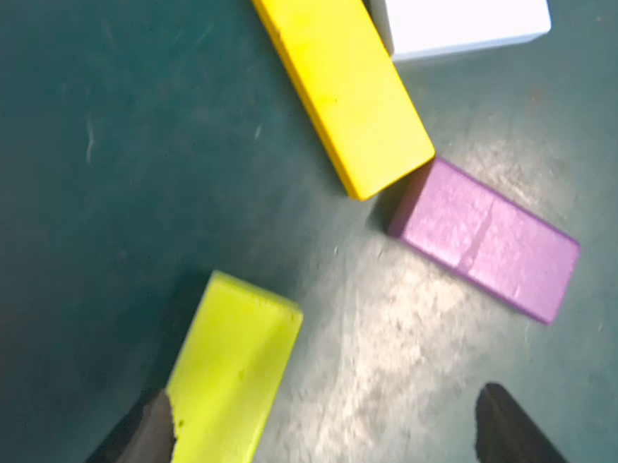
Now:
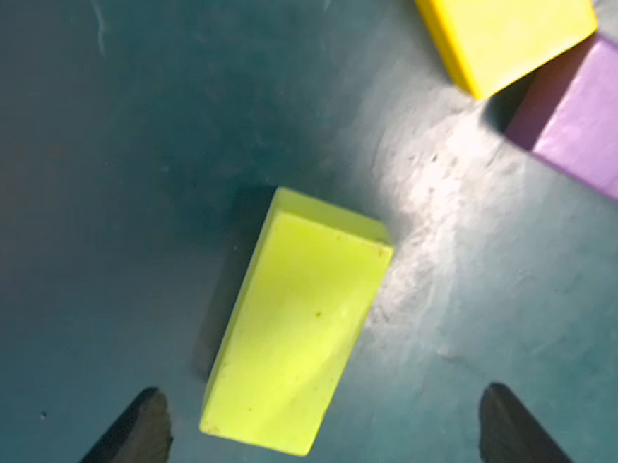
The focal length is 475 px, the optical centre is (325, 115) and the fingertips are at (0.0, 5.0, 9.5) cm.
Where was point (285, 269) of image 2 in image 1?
[216, 334]
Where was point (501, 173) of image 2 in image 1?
[386, 265]
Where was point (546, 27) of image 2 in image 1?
[402, 151]
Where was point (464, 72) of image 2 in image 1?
[351, 179]
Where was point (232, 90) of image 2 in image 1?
[183, 193]
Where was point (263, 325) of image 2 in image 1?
[196, 387]
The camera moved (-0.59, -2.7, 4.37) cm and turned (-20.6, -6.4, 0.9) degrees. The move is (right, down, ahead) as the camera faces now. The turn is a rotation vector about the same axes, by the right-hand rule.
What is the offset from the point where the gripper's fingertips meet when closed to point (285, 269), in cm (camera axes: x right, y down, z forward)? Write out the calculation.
Match in image 1: (216, 334)
Lens distortion: small
Corrected for the turn = (216, 334) rotated by (20.6, 6.4, -0.9) degrees = (280, 148)
Disparity in y = 148 − 269 = -121 px
Pixels from centre = 148 − 115 = 33 px
Depth = (focal length × move down − pixels from centre × move ahead) ÷ disparity = (475 × (-2.7) − 33 × 4.37) ÷ (-121) = (-1282.5 − 144.21) ÷ (-121) = -1426.71 ÷ (-121) = 11.8 cm
Right of the camera ≈ -1.0 cm
Down from the camera ≈ 3.5 cm
From the fingertips = (right, down, depth) − fingertips = (-1.0, 3.5, 11.8) − (0.0, 5.0, 9.5) = (-1.0, -1.5, 2.3) cm
If I closed now, would that point be between the fingertips? no
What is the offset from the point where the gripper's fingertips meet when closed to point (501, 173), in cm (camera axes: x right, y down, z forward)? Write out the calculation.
Match in image 1: (386, 265)
Lens distortion: small, but non-square pixels can throw off triangulation
Depth by eye ≈ 12.6 cm
Right of the camera = (x − centre x) × depth ÷ focal length = (501 − 325) × 12.6 ÷ 475 = 4.7 cm
Down from the camera = (y − centre y) × depth ÷ focal length = (173 − 115) × 12.6 ÷ 475 = 1.5 cm
From the fingertips = (right, down, depth) − fingertips = (4.7, 1.5, 12.6) − (0.0, 5.0, 9.5) = (4.7, -3.5, 3.1) cm
If I closed now, would that point be between the fingertips? no
